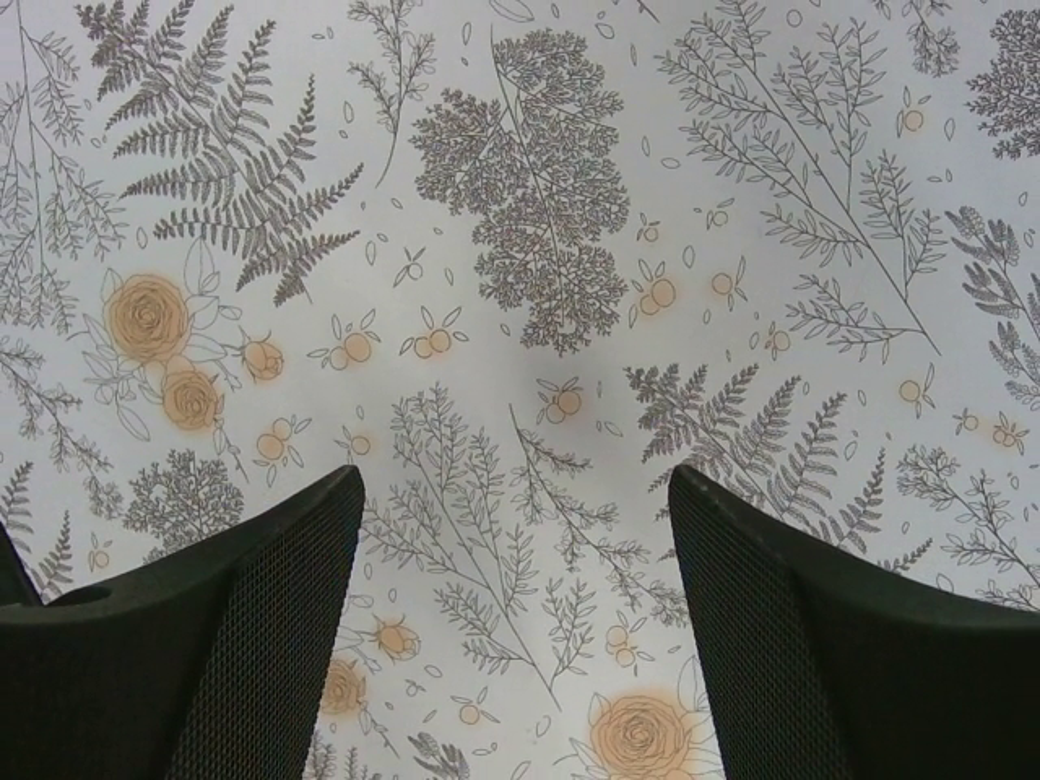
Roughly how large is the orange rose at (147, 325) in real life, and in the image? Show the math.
Physical size ≈ 3.9 cm
Edges: (147, 275), (147, 361)
Size in pixels = 361 - 275 = 86 px
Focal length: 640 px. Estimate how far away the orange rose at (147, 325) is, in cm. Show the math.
Depth = focal length * physical size / size in pixels = 640 * 3.9 / 86 = 29.0 cm
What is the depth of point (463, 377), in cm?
27.5
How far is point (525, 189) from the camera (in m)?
0.265
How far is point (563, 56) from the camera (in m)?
0.259
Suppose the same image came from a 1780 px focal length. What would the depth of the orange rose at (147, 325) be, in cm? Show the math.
Depth = focal length * physical size / size in pixels = 1780 * 3.9 / 86 = 80.7 cm
